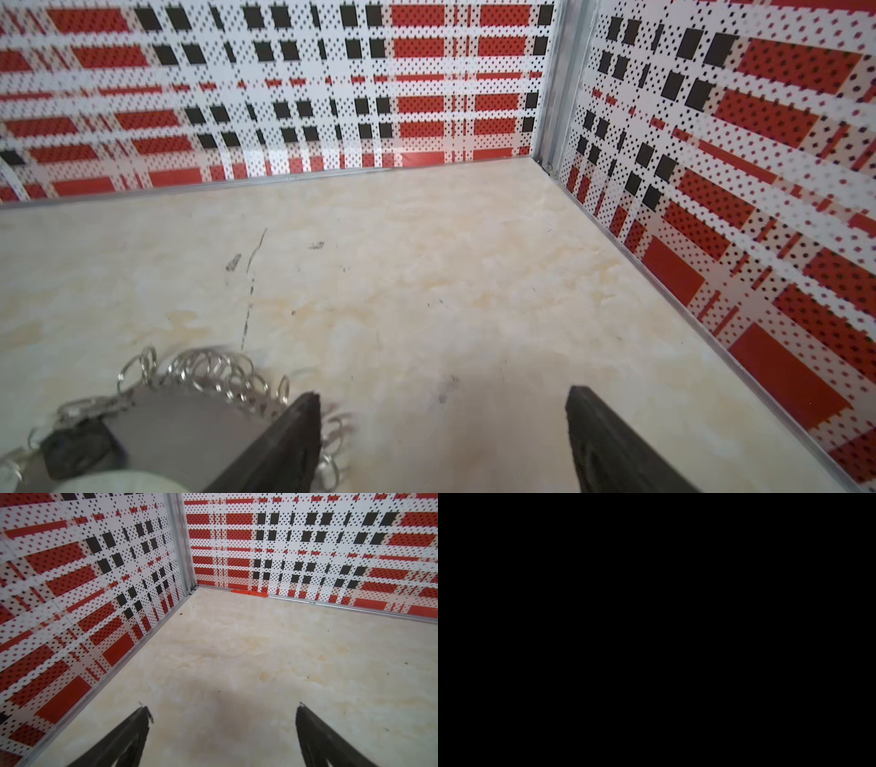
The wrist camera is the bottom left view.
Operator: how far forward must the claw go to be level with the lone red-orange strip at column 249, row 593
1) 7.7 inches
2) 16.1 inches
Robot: 2
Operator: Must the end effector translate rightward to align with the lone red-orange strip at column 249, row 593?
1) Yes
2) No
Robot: 1
